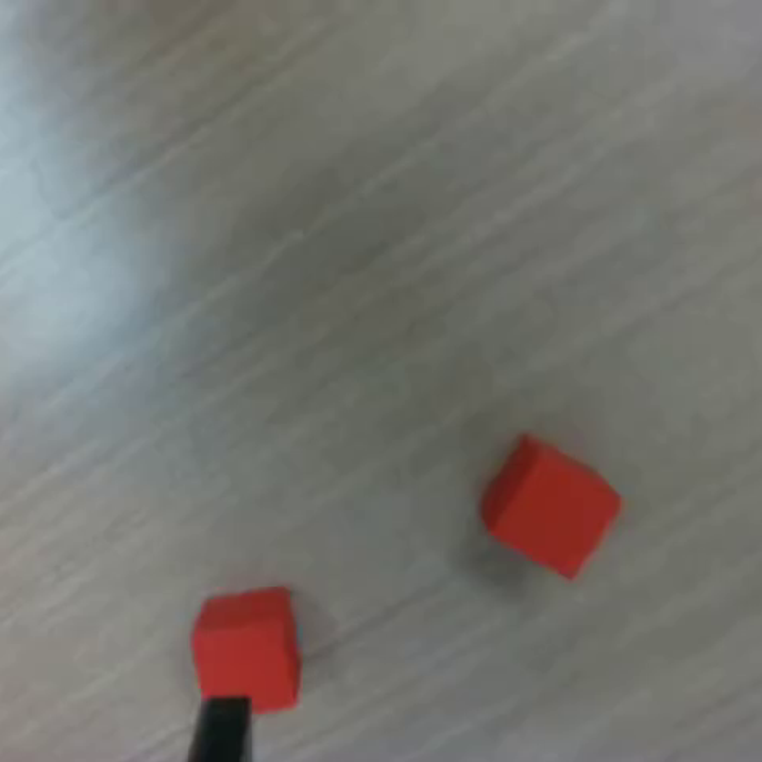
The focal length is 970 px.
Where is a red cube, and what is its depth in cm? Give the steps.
Location: (545, 506)
Edge pixels: (498, 475), (599, 538)
Span in the image = √((599 − 498)² + (538 − 475)²) = 119 px
True span ≈ 3.2 cm
Depth = focal length × true span ÷ span in the image = 970 × 3.2 ÷ 119 = 26.1 cm
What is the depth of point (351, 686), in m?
0.292
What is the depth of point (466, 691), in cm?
29.1
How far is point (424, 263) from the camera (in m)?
0.269
